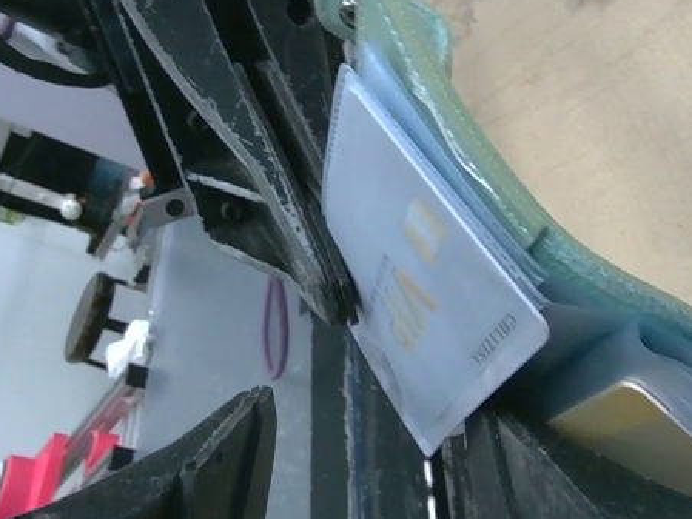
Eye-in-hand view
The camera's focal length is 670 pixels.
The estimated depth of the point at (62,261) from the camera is 3180 mm.
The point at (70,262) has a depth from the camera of 3189 mm.
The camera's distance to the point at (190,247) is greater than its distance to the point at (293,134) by 728 mm.
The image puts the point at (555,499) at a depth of 76 mm.
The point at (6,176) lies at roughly 1733 mm from the camera.
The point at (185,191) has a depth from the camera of 220 mm.
